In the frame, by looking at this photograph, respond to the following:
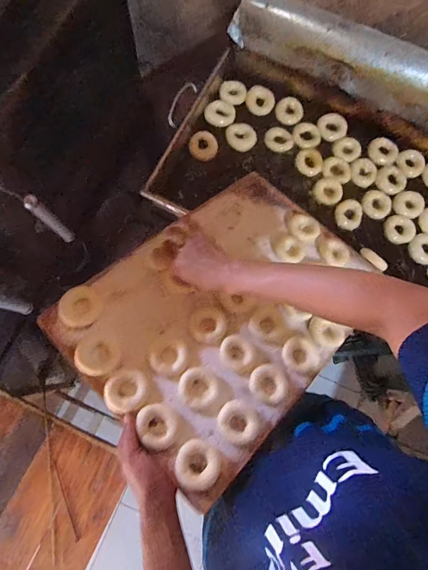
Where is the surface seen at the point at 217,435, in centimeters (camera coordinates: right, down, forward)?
(0.5, 24.2, 55.5)

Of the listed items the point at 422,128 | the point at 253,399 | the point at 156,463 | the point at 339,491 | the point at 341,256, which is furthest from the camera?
the point at 422,128

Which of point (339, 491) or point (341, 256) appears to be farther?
point (341, 256)

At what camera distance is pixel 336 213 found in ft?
2.858

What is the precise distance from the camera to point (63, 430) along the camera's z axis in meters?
0.853

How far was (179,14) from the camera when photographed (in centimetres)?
94.0

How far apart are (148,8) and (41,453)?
4.004 feet

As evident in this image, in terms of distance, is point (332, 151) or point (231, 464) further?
point (332, 151)

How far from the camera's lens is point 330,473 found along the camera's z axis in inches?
14.33

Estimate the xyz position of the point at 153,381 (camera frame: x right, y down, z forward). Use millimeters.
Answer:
(-103, 163, 579)

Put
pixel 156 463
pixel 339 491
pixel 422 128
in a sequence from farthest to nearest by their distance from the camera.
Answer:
pixel 422 128 > pixel 156 463 > pixel 339 491

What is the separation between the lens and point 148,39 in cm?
102.0

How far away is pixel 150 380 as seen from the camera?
57.7 centimetres

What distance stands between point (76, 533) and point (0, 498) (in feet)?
0.663

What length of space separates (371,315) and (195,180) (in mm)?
586

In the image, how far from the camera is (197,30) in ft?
3.171

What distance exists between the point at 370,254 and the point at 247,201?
30.3cm

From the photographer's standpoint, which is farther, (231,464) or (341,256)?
(341,256)

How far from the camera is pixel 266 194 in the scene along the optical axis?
81.8cm

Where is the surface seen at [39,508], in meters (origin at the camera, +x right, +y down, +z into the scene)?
(-0.418, 0.532, 0.817)

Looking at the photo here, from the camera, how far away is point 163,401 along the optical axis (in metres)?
0.574

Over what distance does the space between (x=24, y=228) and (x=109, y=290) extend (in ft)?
0.907

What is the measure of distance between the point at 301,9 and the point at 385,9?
186 millimetres
